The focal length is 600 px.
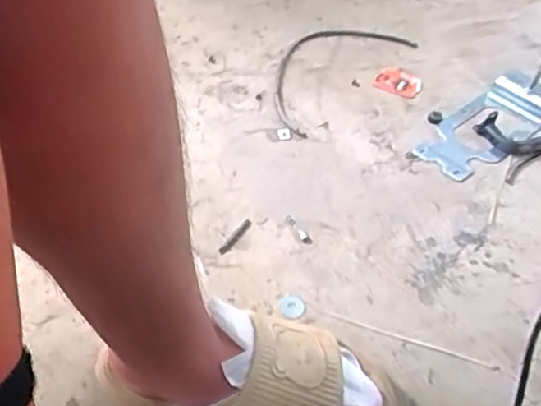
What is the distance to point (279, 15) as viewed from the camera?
109.8cm

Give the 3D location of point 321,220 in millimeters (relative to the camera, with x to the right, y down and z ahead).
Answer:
(62, 22, 765)

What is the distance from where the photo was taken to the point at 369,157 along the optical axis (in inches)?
33.45

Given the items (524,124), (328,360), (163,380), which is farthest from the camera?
(524,124)

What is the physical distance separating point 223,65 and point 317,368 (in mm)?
578

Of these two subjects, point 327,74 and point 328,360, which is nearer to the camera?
point 328,360

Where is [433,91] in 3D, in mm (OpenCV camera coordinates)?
(249, -171, 961)

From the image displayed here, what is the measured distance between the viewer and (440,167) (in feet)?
2.804

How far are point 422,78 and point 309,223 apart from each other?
0.388 metres

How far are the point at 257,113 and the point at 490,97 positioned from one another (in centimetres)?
36.2

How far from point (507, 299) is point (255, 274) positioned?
289 mm

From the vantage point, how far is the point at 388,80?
97.7 centimetres

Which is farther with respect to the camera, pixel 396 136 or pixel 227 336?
pixel 396 136

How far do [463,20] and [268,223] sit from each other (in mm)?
565

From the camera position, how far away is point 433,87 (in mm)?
972

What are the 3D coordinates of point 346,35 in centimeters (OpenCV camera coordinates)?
(12.5, -28.1, 103.9)

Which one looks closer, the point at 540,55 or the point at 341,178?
the point at 341,178

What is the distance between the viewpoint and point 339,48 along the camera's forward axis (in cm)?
102.7

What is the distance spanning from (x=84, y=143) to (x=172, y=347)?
0.211 meters

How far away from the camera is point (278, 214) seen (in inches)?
29.73

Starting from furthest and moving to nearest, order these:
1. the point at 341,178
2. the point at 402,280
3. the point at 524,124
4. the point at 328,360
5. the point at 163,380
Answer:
the point at 524,124
the point at 341,178
the point at 402,280
the point at 328,360
the point at 163,380

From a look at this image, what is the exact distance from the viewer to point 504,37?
3.560ft

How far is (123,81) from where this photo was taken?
29.8cm
